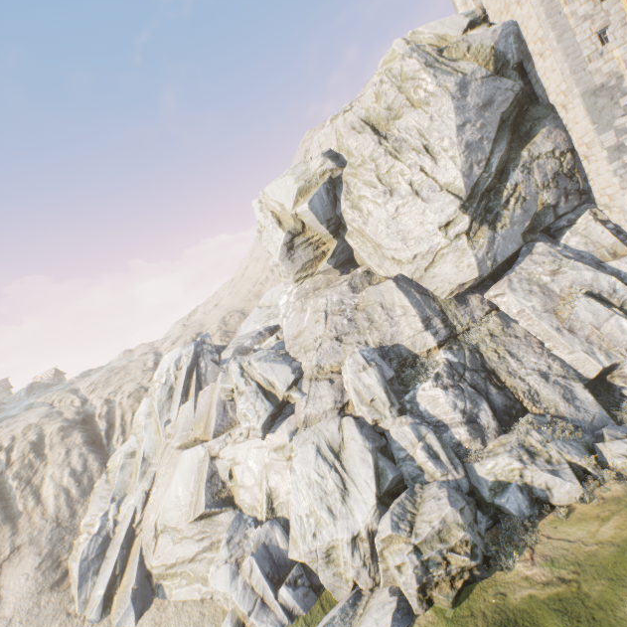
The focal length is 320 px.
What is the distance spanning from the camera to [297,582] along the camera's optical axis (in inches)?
524

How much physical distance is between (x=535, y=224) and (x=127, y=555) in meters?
29.7

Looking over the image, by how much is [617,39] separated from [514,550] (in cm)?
2317

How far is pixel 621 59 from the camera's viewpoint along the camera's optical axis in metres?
15.5

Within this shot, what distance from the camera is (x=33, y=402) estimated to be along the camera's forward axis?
4297 cm

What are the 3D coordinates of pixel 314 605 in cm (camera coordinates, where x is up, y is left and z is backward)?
(-1172, -5, -1277)

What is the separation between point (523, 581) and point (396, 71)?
24.8 meters

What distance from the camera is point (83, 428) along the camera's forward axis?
31053mm

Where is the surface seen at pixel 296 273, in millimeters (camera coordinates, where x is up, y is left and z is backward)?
(3143, 1315, -24974)

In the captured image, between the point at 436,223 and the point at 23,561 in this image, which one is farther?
the point at 23,561

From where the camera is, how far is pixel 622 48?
50.5 ft

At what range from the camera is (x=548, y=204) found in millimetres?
17759

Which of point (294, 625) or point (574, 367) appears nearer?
point (294, 625)

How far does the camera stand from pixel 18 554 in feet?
65.5

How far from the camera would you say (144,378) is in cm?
3744

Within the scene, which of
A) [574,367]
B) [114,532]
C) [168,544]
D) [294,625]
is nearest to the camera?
[294,625]

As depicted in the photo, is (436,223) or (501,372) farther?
(436,223)

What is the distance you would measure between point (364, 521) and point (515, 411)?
845cm

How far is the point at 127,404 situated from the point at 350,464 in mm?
26892

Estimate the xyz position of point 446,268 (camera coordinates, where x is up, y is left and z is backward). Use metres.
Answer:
(2.59, -7.67, -18.28)

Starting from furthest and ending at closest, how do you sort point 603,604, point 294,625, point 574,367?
1. point 574,367
2. point 294,625
3. point 603,604

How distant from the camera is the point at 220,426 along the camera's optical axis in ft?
66.3

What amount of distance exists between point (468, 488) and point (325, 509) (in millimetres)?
5938
